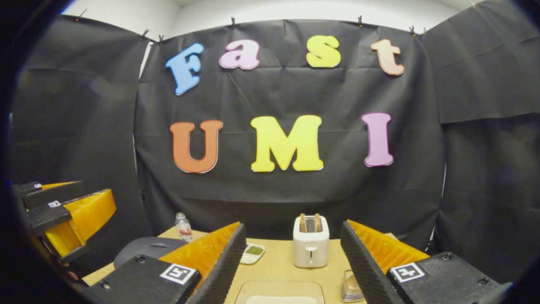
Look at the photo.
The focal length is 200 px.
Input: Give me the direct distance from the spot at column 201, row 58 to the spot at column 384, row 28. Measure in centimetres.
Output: 129.9 cm
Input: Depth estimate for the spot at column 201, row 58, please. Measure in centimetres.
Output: 99.5 cm
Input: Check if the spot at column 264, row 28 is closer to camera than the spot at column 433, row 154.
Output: No
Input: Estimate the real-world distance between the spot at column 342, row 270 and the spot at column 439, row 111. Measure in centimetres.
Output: 112.8 cm
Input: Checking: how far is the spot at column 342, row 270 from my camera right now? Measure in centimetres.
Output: 52.8 cm
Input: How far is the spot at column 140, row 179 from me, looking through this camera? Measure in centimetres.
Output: 98.5 cm
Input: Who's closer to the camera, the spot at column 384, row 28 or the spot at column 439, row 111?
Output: The spot at column 439, row 111
